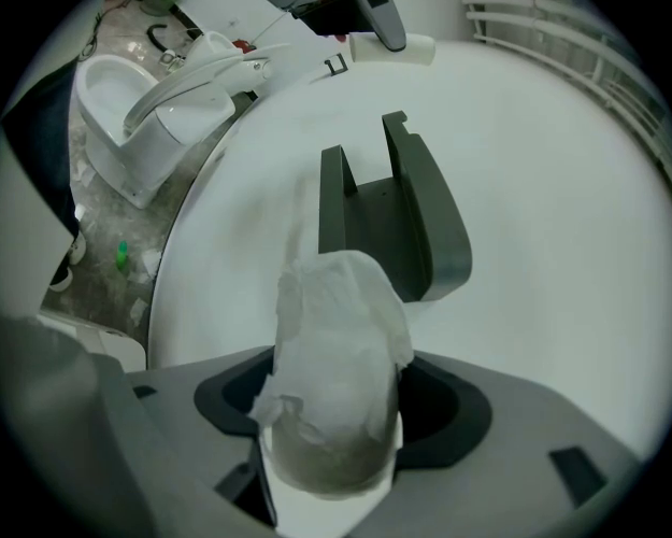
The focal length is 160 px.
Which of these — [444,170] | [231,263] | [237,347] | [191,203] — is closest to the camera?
[444,170]

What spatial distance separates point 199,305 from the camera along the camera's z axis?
29.9 cm

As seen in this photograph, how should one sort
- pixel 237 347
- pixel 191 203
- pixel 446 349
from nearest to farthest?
1. pixel 446 349
2. pixel 237 347
3. pixel 191 203

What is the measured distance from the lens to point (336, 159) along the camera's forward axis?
15.5 cm

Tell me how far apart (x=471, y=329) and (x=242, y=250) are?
0.364 meters

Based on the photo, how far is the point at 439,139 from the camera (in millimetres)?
203

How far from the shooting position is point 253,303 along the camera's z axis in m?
0.241

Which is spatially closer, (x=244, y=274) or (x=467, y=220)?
(x=467, y=220)

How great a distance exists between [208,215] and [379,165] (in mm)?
477

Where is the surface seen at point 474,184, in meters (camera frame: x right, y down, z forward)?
(0.183, -0.112, 0.160)

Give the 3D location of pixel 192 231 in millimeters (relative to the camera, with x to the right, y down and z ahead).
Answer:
(-452, -117, 408)

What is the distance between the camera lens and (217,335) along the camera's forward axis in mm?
254

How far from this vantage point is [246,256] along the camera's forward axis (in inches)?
10.91

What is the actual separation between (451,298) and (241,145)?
776 mm

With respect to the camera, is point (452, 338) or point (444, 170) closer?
point (452, 338)

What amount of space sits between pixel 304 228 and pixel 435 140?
269 millimetres

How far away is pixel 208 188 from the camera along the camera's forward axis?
1.547 feet

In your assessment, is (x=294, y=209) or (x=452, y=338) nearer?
(x=452, y=338)

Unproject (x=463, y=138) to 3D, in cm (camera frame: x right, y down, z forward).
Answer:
(21.7, -22.3, 18.6)

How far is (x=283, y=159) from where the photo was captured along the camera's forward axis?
1.078 feet

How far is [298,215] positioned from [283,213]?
1.43 inches

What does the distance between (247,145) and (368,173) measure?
51.9cm

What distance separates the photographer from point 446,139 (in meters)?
0.198
